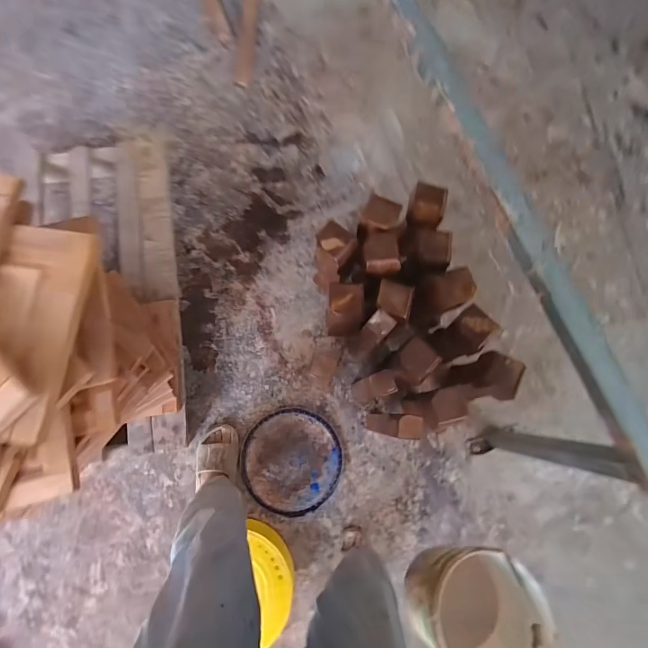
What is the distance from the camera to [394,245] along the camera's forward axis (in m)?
0.90

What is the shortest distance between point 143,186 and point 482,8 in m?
1.59

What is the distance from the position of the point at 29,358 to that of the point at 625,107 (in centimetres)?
198.5

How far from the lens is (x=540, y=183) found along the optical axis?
1349mm

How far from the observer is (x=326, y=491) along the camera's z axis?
42.23 inches

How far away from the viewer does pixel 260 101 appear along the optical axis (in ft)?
4.53

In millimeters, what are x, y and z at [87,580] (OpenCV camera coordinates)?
(-649, 702, 1015)

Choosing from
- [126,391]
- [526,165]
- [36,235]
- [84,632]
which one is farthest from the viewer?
[526,165]

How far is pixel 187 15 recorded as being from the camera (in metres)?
1.40

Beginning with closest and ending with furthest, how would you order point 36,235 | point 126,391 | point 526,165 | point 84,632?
point 36,235 → point 126,391 → point 84,632 → point 526,165

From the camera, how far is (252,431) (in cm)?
111.3

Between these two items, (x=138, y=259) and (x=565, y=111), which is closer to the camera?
(x=138, y=259)

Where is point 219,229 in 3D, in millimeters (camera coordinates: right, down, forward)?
(-354, -319, 1252)

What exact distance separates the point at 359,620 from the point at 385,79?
1477 millimetres

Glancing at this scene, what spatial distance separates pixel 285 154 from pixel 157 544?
1.30 metres

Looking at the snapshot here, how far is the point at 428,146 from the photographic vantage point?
129.8cm

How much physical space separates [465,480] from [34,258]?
1.20 metres

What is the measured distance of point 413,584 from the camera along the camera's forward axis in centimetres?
78.7

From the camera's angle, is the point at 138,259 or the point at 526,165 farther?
the point at 526,165

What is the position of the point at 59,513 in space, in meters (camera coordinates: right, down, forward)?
(-0.750, 0.538, 1.050)

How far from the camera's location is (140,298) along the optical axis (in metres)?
1.12

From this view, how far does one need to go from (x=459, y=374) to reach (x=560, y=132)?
1002 mm
